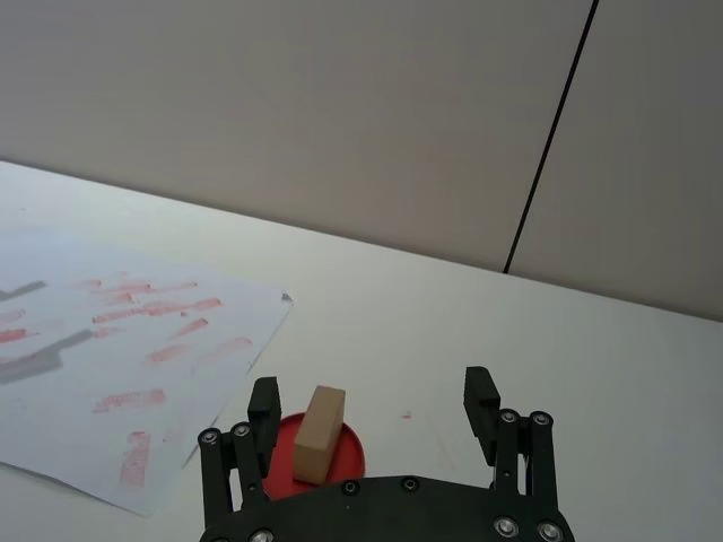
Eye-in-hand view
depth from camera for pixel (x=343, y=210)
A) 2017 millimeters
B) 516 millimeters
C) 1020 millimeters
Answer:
B
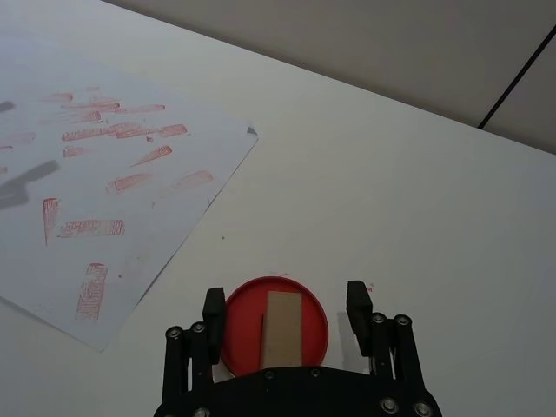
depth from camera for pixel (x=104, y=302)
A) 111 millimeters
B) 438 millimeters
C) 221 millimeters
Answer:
C
